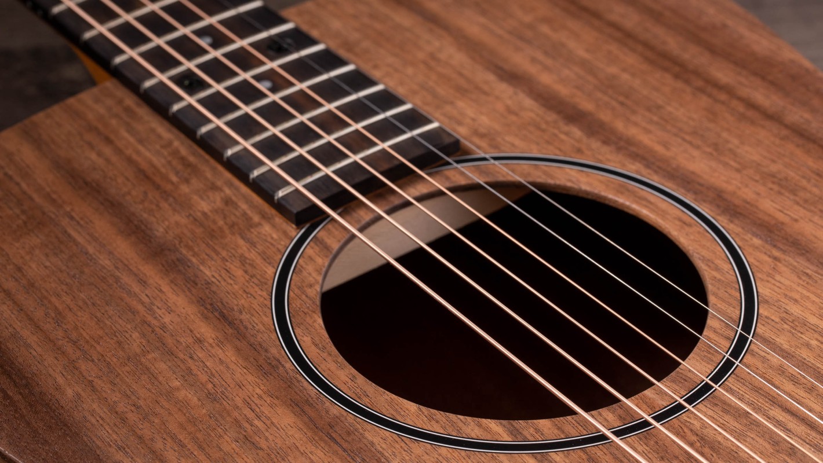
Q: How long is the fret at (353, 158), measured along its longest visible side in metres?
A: Roughly 0.048 m at its longest.
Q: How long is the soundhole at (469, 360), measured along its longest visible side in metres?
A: My estimate is 0.108 m.
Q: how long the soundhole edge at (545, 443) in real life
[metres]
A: I'd say 0.114 m.
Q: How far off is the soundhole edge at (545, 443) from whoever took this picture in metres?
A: 0.319 m from the camera.
